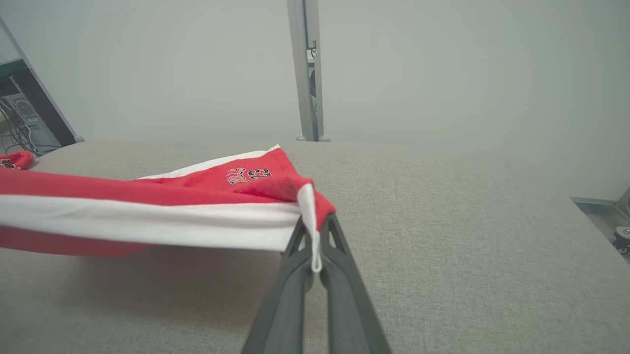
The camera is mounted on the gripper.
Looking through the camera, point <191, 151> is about 45.9 cm away.
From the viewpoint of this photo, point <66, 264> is 26.1 cm away.
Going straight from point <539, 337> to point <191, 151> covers 53.1 cm.
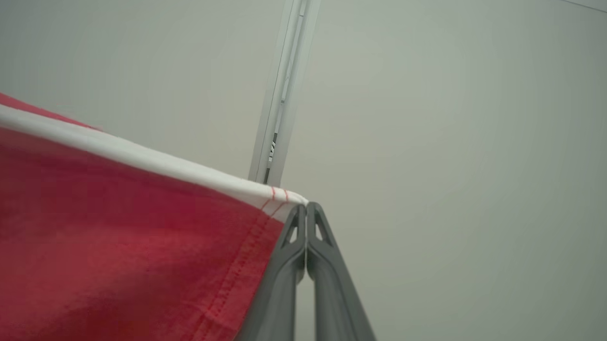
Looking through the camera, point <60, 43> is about 61.7 cm away.
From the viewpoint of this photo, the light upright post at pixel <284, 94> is 55.7 cm away.
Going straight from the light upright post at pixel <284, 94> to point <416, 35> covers 30.7 cm.
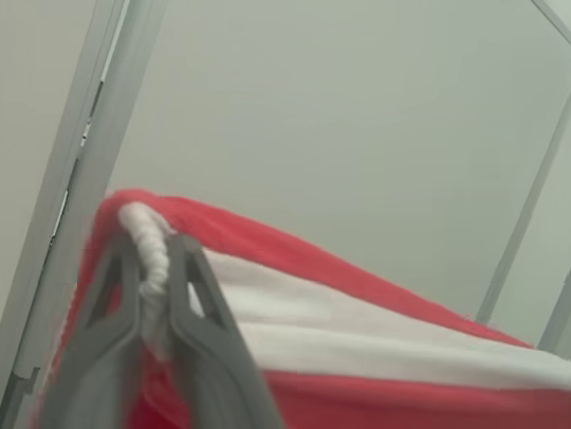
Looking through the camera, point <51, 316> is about 53.8 cm away.
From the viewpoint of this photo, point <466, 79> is 91.6 cm away.
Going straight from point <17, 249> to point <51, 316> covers 9.2 cm.
